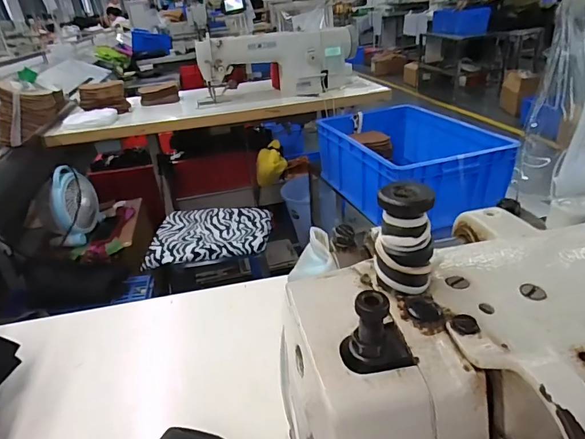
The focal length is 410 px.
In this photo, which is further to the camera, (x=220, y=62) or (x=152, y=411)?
(x=220, y=62)

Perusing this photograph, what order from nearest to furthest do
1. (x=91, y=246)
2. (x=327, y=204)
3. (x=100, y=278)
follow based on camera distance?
(x=100, y=278) → (x=91, y=246) → (x=327, y=204)

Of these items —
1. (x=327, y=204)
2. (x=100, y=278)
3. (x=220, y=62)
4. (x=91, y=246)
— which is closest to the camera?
(x=100, y=278)

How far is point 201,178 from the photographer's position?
207.4cm

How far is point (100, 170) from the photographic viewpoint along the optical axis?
2.003m

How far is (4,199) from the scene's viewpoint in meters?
1.720

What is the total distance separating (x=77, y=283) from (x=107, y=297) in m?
0.090

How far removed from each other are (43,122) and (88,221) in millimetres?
380

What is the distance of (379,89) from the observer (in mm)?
1689

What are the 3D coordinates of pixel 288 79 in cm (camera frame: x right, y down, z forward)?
(-1.7, -57.1, 168.0)

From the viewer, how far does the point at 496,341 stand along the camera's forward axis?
0.124 m

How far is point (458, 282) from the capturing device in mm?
148

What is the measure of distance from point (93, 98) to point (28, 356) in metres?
1.332

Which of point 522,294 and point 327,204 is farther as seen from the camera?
point 327,204

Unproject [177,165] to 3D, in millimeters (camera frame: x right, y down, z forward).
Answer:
(-595, -279, 2096)

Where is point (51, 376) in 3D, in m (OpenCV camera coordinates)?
(-0.247, 0.161, 0.411)

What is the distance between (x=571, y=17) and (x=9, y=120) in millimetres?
1569

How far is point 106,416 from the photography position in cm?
39.1

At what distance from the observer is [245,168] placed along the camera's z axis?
2037 mm

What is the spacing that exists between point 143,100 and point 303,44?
0.725 meters

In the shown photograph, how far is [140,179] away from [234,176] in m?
0.459

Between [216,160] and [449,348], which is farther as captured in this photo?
[216,160]

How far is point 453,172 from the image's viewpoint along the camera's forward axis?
3.480 ft
